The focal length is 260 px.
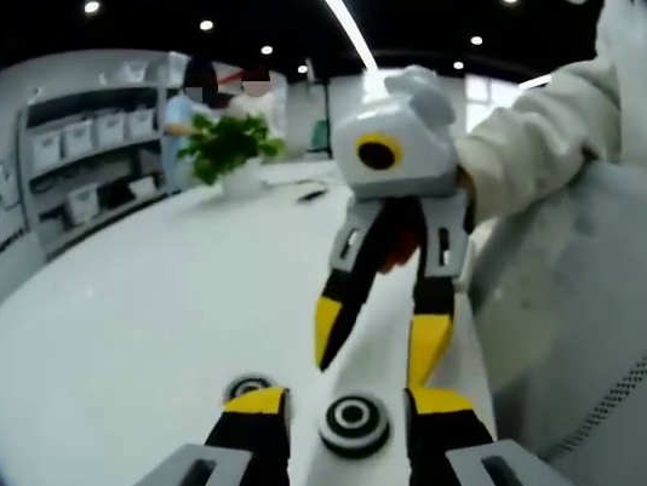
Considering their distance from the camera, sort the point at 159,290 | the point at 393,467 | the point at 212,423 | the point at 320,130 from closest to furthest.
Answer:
the point at 393,467 → the point at 212,423 → the point at 159,290 → the point at 320,130

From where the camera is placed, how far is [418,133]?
129 millimetres

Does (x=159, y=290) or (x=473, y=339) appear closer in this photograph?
(x=473, y=339)

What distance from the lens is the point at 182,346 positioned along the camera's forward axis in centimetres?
20.9

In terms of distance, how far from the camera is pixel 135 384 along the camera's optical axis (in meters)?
0.158

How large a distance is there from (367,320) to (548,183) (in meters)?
0.242

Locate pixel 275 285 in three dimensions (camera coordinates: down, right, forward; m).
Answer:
(0.050, -0.057, 0.302)

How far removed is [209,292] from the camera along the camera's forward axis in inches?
11.70

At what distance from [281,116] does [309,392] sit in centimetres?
477.0

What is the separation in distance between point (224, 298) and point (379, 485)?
0.815ft

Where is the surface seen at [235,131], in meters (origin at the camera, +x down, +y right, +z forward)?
(-0.347, -0.273, 0.713)

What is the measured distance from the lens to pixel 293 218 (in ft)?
1.807

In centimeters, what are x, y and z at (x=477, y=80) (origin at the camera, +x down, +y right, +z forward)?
(-320.8, 280.9, 354.2)

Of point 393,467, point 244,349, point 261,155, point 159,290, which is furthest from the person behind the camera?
point 261,155

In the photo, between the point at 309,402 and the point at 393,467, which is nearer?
the point at 393,467

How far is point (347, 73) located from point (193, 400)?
5.374 m

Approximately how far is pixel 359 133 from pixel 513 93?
18.353 ft

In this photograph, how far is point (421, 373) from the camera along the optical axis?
0.369ft

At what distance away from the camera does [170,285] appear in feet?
1.052

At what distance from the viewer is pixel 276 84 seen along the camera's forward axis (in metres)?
4.022

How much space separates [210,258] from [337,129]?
326 mm

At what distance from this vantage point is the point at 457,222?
14.4 centimetres

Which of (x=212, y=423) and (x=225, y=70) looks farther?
(x=225, y=70)
